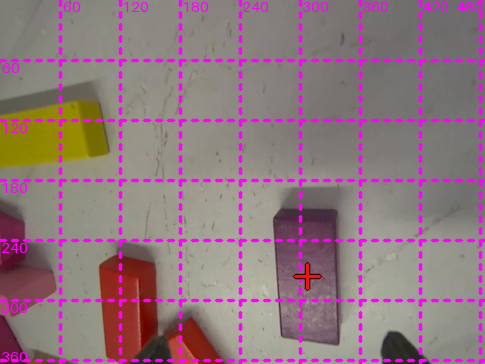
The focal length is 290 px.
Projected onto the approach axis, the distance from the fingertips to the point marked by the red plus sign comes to 4.2 centimeters.
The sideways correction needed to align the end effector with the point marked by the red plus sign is 1.5 centimeters to the right.
